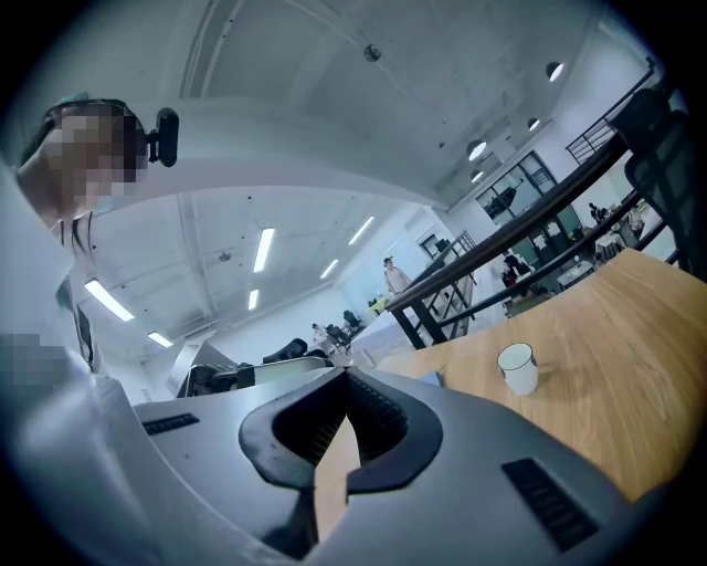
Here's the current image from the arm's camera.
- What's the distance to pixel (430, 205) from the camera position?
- 4.0 metres.
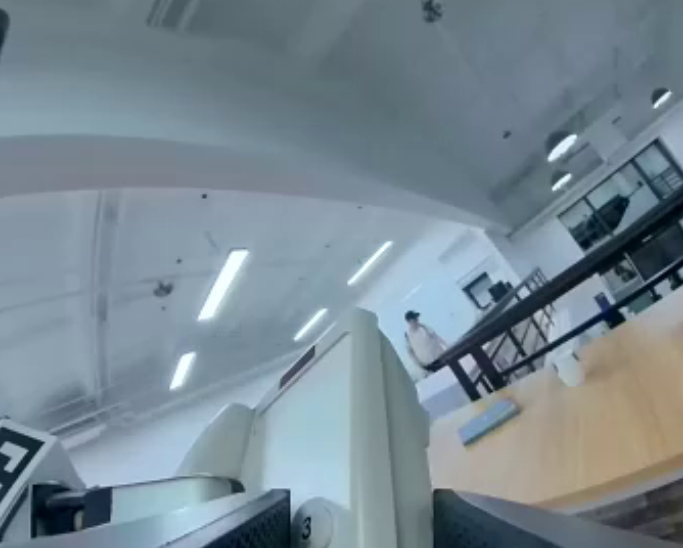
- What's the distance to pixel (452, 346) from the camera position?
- 1.4 metres.
